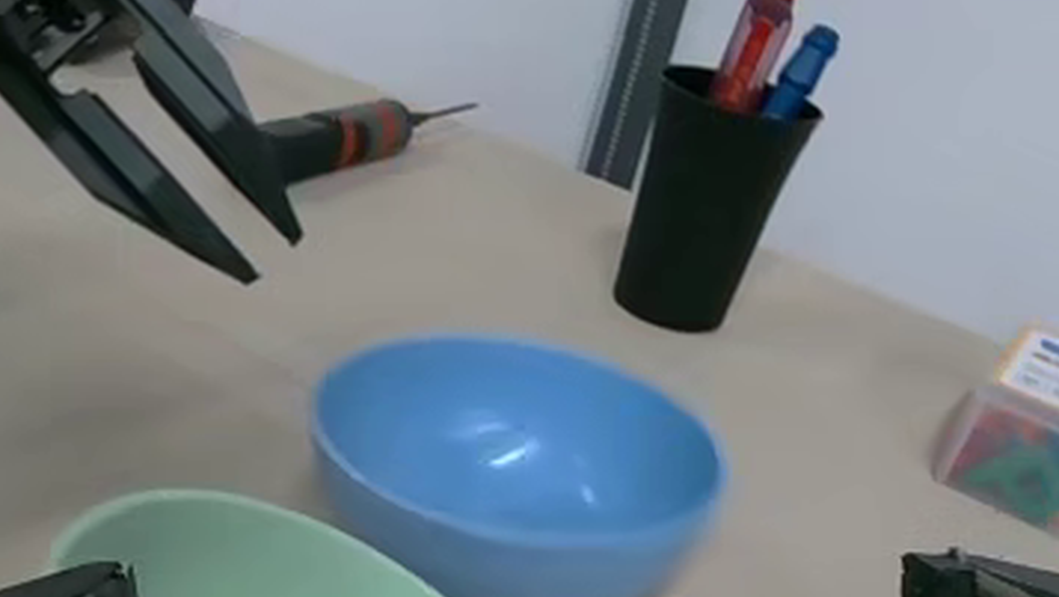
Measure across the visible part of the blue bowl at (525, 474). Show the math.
Real span: about 12.3 cm
Opposite edges: (355, 357), (672, 576)
Span in the image = sqrt((672 - 355)^2 + (576 - 357)^2) = 385 px
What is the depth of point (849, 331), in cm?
65.7
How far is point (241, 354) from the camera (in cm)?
48.4
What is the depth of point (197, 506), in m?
0.273
